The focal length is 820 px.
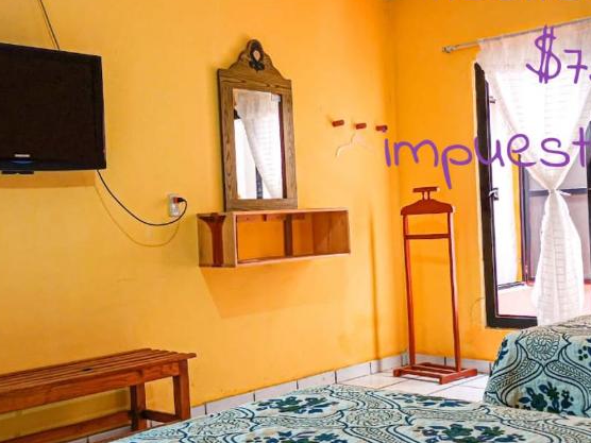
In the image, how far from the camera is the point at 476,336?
17.3ft

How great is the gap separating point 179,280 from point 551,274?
216 centimetres

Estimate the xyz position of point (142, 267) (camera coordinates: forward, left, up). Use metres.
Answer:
(4.08, 0.75, -0.23)

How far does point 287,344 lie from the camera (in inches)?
188

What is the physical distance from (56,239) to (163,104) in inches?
35.7

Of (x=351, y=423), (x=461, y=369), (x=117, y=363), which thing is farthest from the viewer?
(x=461, y=369)

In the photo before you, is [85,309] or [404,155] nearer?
[85,309]

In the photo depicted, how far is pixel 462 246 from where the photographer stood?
5.32m

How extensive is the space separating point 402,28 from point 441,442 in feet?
14.1

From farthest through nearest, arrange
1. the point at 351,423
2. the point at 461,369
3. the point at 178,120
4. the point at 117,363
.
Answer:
the point at 461,369 → the point at 178,120 → the point at 117,363 → the point at 351,423

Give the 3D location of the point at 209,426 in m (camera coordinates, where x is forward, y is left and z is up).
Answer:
(1.92, 0.20, -0.48)

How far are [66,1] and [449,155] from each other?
8.50 ft

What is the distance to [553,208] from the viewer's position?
4757 millimetres

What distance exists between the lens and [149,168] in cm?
414

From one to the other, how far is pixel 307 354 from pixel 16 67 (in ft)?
7.70

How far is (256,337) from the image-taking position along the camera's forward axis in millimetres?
4585

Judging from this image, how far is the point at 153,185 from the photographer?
415cm

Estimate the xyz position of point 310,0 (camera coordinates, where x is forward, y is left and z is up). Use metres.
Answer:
(5.02, -0.10, 1.35)

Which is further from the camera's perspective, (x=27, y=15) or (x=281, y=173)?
(x=281, y=173)

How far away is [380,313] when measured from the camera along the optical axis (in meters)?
5.40

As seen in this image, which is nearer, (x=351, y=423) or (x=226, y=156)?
(x=351, y=423)

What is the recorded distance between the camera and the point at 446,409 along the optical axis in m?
1.94

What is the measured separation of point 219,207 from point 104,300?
84cm
